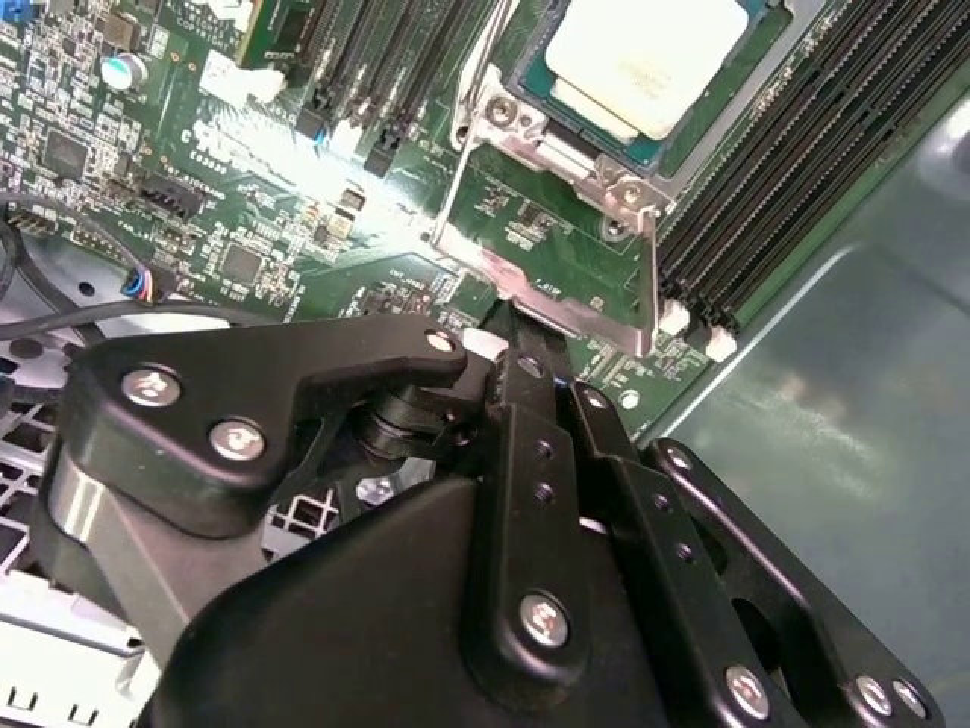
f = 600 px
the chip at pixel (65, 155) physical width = 1.2 centimeters
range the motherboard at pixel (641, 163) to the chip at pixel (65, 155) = 17.4 centimeters
